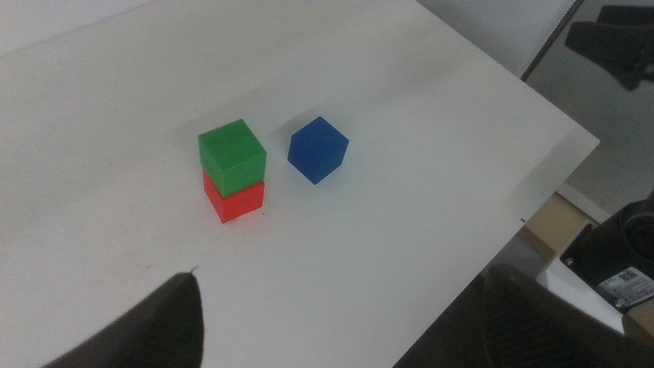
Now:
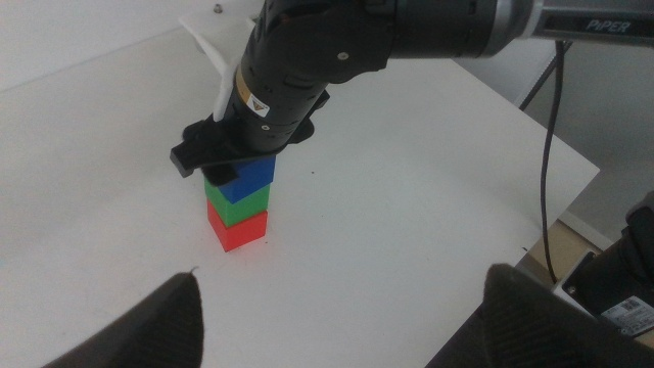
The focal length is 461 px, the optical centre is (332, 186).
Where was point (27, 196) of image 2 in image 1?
[20, 167]
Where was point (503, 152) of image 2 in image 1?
[503, 124]
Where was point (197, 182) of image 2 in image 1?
[193, 153]
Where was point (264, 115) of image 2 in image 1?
moved
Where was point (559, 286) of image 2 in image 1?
[557, 258]
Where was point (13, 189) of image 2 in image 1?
[7, 159]
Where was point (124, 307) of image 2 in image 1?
[121, 277]
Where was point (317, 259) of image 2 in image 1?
[314, 230]
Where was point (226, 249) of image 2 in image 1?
[223, 221]
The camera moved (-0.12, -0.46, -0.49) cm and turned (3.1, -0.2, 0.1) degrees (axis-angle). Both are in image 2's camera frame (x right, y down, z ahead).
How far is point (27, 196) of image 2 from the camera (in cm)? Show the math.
In image 1: (20, 167)
Lens distortion: small
Corrected for the turn = (20, 167) rotated by (-3.1, 0.2, -0.1) degrees = (23, 193)
Shift in x = 23 - 27 = -4 px, too small to triangulate
Estimated depth ≈ 52.8 cm
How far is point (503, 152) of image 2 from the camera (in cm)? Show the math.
In image 1: (503, 124)
Lens distortion: small
Corrected for the turn = (503, 124) rotated by (-3.1, 0.2, -0.1) degrees = (504, 149)
Shift in y = 149 - 152 = -3 px, too small to triangulate
Estimated depth ≈ 67.6 cm
